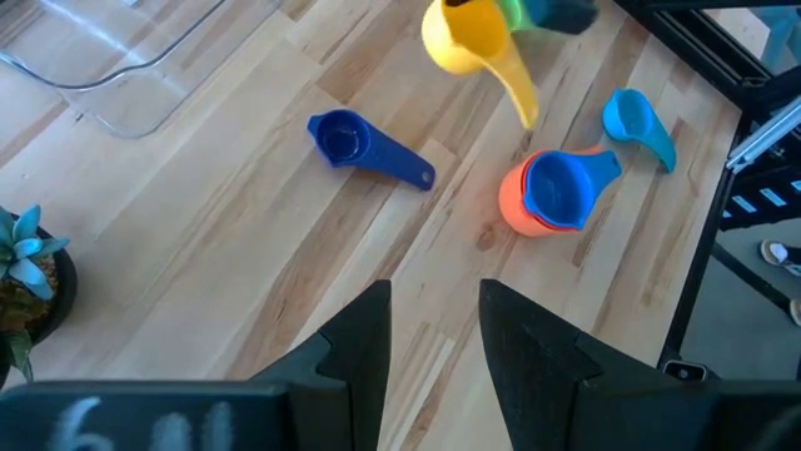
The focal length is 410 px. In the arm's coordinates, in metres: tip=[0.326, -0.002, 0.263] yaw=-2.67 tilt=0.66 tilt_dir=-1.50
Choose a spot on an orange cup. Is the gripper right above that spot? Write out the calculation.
Orange cup: at (516, 209)
Going straight down, the gripper lands at: (327, 324)
Gap right in the image ≈ 0.172 m
Gap up in the image ≈ 0.108 m
Image right, in the arm's axes = (cos(yaw), sin(yaw)) = (cos(-2.67), sin(-2.67)) = (-0.891, -0.454)
Image up, in the arm's axes = (-sin(yaw), cos(yaw)) = (0.454, -0.891)
Move = gap right · image right + gap up · image up = 0.172 · (-0.891, -0.454) + 0.108 · (0.454, -0.891) = (-0.104, -0.174) m
Target = tip + move = (0.326, -0.002) + (-0.104, -0.174) = (0.222, -0.176) m
Distance to move = √((-0.104)² + (-0.174)²) = 0.203 m
Lined up (within 0.02 m)? 0.203 ≥ 0.02, so no
